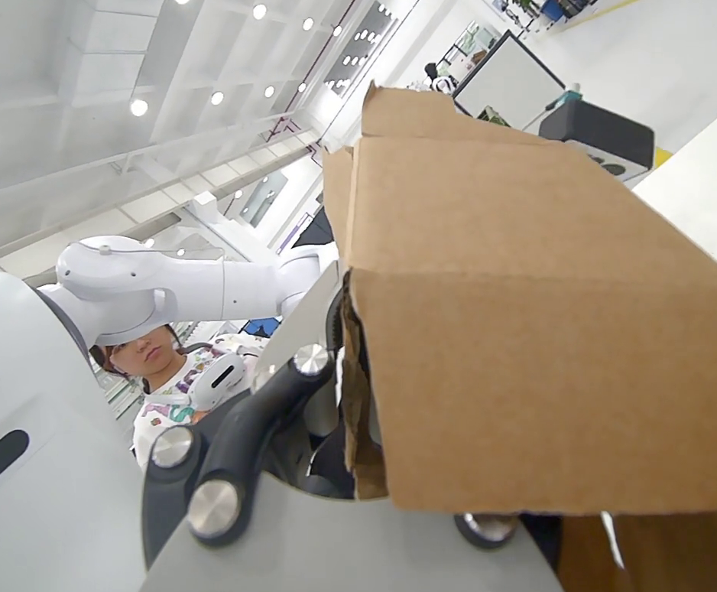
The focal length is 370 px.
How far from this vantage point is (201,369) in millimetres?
964

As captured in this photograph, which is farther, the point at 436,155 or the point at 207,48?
the point at 207,48

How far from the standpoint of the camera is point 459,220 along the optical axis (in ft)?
0.303

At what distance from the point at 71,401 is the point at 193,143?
6.177 m

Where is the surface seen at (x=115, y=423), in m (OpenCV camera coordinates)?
(-0.262, 0.136, 0.411)

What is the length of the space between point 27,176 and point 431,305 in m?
5.634

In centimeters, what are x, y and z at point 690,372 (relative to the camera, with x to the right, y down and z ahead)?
(6.4, 1.5, 6.6)

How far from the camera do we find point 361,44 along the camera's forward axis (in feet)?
18.326

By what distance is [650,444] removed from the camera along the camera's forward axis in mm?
63

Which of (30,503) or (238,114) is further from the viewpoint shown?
(238,114)

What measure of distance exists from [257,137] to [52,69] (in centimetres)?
316.0

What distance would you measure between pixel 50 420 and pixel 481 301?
40.5 centimetres

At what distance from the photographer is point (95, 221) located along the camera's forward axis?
4768 millimetres

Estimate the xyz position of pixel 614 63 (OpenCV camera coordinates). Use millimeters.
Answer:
(1545, -1395, 1893)

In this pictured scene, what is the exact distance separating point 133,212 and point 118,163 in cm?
66.6

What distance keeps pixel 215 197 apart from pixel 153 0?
8.753ft

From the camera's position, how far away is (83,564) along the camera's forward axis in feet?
1.117

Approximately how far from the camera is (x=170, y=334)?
96.7cm

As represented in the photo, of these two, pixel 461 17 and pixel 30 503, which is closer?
pixel 30 503

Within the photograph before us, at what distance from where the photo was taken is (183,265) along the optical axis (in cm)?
52.1

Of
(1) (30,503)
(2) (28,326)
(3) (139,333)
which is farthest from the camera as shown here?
(3) (139,333)

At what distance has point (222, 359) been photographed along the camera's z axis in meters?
0.959

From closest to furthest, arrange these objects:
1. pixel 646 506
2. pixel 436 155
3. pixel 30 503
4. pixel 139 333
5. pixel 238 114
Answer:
pixel 646 506 < pixel 436 155 < pixel 30 503 < pixel 139 333 < pixel 238 114
